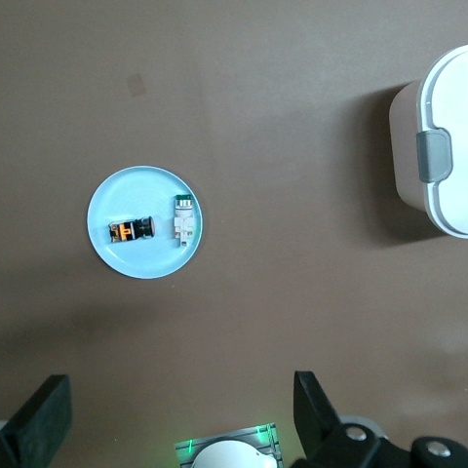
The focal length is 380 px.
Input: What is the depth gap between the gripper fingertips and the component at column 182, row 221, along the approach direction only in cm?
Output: 43.4 cm
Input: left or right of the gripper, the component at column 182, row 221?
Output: Left
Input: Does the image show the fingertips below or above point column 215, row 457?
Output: Above
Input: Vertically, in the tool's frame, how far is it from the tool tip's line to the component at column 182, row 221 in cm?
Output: Up 4.9 cm
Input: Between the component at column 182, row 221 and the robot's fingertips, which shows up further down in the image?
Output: The robot's fingertips
